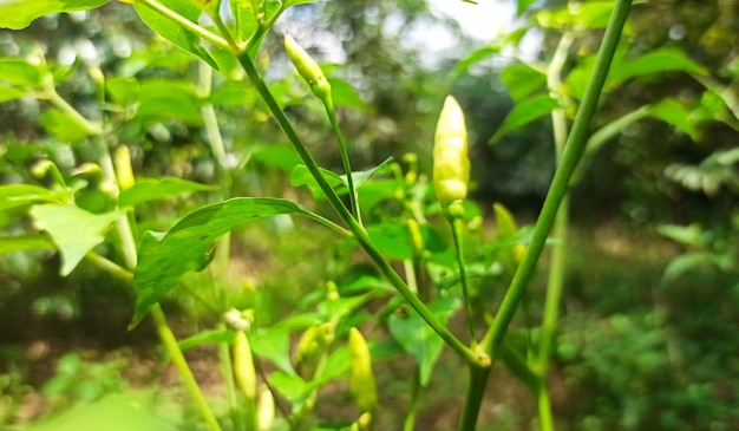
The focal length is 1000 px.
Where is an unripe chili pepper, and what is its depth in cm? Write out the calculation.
Location: (451, 154)
Endpoints: (449, 203), (451, 96)
Size in the image = √((451 − 449)² + (203 − 96)²) = 107 px
True size ≈ 2.9 cm
Distance from the camera = focal length × true size ÷ size in the image = 1000 × 2.9 ÷ 107 = 27.1 cm
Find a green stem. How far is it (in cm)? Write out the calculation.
Location: (351, 219)
Endpoints: (237, 58), (471, 363)
Size in the image = √((471 − 237)² + (363 − 58)²) = 384 px
True size ≈ 9.3 cm
Distance from the camera = focal length × true size ÷ size in the image = 1000 × 9.3 ÷ 384 = 24.2 cm
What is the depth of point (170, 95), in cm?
35.9
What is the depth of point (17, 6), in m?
0.232
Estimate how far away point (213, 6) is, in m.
0.230
